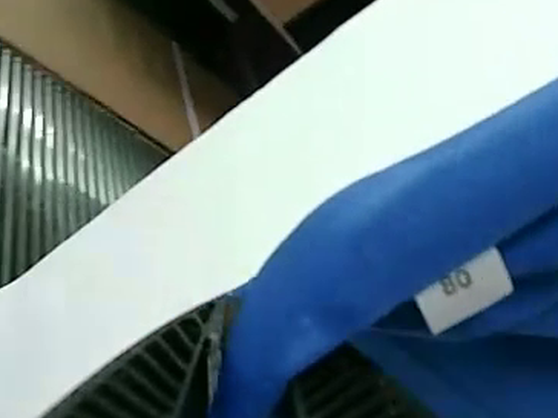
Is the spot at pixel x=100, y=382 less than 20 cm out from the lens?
yes

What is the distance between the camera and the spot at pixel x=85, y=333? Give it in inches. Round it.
24 in

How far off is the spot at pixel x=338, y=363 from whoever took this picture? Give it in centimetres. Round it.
11 cm

